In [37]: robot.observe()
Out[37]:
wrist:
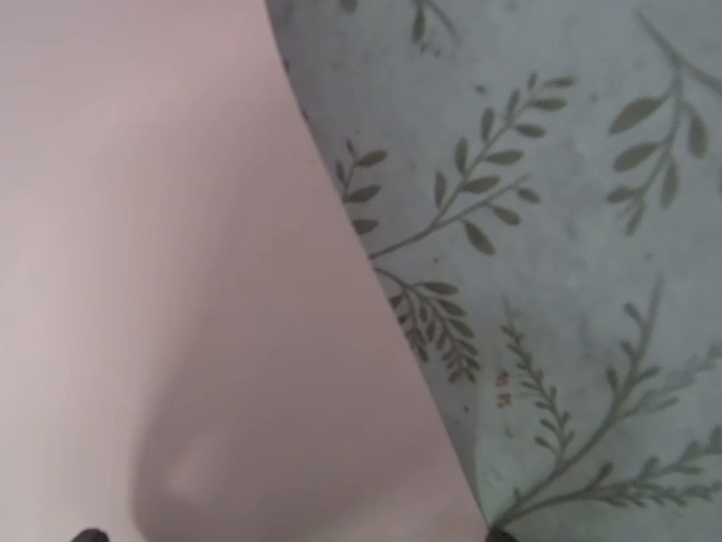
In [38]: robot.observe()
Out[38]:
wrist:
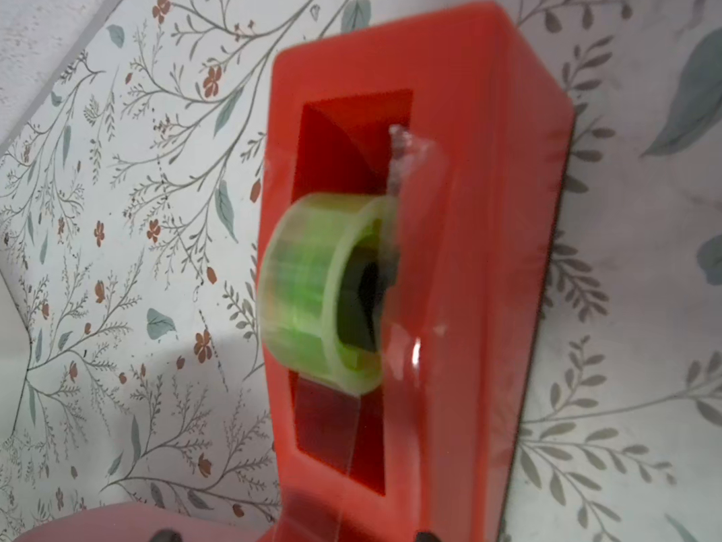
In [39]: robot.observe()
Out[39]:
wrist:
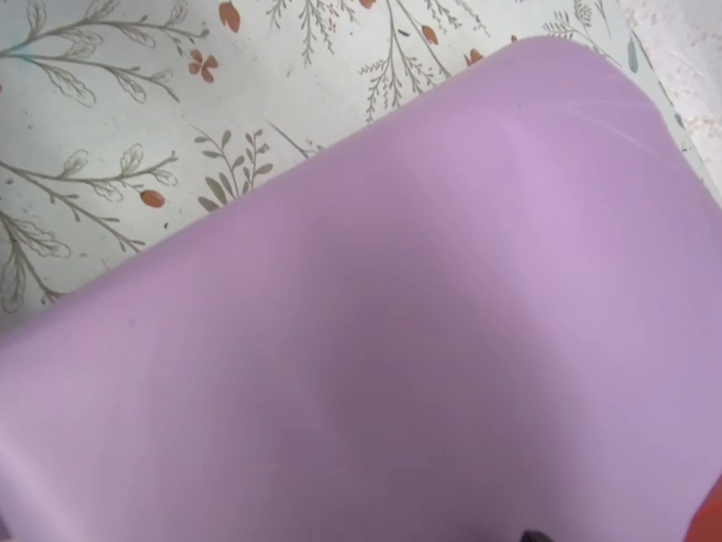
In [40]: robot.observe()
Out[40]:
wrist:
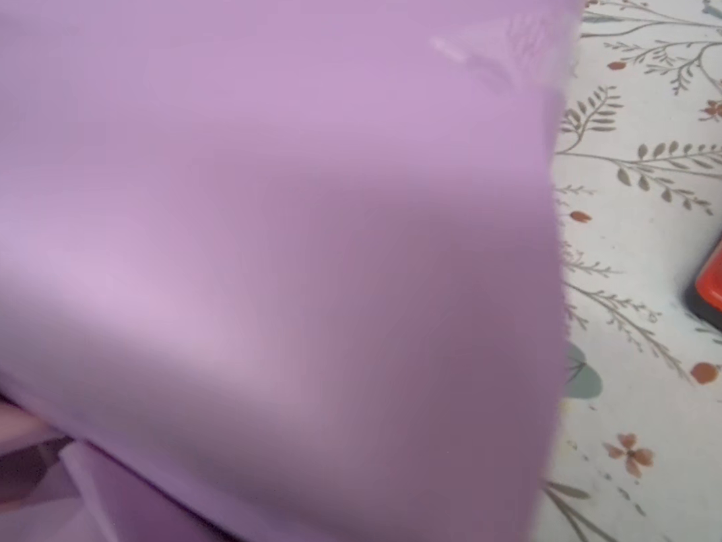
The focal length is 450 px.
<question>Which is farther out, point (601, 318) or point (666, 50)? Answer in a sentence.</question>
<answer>That's point (666, 50).</answer>
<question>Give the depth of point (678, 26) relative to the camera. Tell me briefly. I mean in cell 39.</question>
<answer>408mm.</answer>
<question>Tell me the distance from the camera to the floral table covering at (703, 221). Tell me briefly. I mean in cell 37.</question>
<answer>Roughly 84mm.</answer>
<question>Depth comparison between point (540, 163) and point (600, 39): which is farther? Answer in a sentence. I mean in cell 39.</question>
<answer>Point (600, 39) lies farther out.</answer>
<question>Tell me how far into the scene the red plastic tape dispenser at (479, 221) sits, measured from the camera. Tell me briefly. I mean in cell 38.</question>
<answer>Depth: 100mm.</answer>
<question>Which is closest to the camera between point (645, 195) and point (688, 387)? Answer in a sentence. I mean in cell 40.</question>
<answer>That would be point (688, 387).</answer>
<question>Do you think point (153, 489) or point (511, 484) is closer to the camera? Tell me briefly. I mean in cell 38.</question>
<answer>Point (511, 484), it seems.</answer>
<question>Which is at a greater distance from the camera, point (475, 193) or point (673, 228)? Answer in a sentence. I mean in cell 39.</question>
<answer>Point (673, 228) sits farther back.</answer>
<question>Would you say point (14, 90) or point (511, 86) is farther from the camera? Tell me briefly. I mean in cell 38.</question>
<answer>Probably point (14, 90).</answer>
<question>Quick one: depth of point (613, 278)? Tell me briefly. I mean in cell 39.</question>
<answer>About 137mm.</answer>
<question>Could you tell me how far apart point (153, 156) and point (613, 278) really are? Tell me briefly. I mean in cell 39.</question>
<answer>roughly 149mm</answer>
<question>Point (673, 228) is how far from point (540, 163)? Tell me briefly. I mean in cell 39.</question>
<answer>Best guess: 53mm.</answer>
